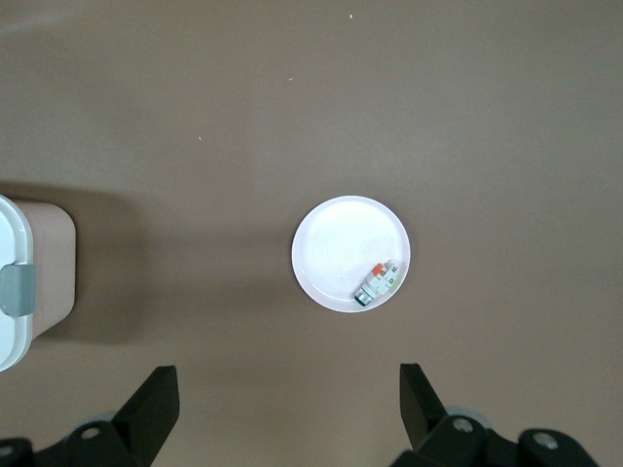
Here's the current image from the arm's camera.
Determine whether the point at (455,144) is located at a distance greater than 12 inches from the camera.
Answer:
yep
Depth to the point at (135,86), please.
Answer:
22.9 inches
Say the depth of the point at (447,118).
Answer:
22.7 inches
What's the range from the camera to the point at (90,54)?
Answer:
22.7 inches
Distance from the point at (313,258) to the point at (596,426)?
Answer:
22.0 inches
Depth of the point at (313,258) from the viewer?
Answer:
23.7 inches
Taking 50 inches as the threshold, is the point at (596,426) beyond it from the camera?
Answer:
nope
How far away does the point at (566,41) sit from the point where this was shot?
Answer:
22.0 inches
